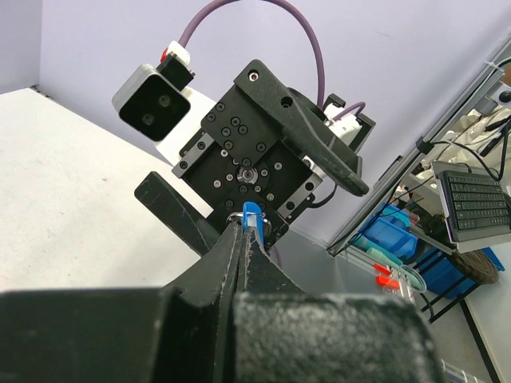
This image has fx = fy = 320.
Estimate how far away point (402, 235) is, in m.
1.094
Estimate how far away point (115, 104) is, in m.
0.222
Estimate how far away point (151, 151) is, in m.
0.954
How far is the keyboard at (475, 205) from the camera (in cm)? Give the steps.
True size: about 14.4 cm
Edges: (469, 173), (482, 237)
Size in the image = sqrt((482 - 469)^2 + (237 - 173)^2) = 65 px
Distance = focal length * true size / size in the image = 320 * 14.4 / 65 = 70.9 cm
